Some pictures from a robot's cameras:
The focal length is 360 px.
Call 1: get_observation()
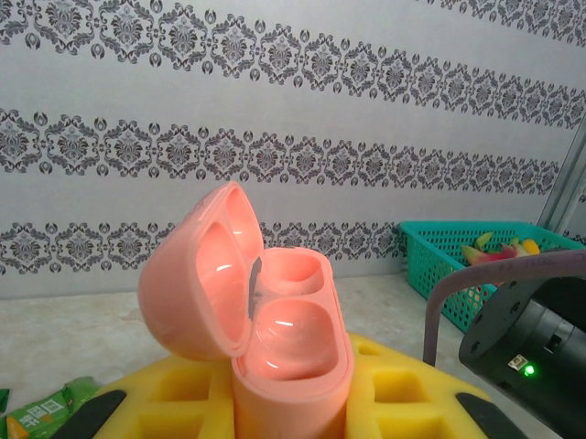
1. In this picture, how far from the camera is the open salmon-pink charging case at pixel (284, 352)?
69 mm
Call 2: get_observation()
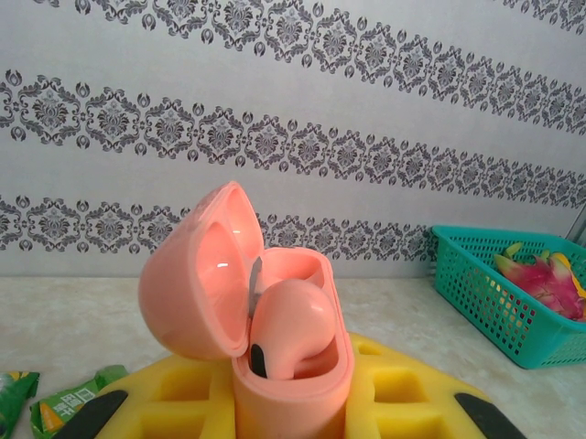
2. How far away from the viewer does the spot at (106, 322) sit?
397 mm
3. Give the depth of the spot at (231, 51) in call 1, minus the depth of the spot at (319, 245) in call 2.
-122 mm
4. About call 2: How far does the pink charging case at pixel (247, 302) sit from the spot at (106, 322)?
386 mm
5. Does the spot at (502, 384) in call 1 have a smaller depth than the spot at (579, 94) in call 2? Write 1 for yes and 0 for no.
1
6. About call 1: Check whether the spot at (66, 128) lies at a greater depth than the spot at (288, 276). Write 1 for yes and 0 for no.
1
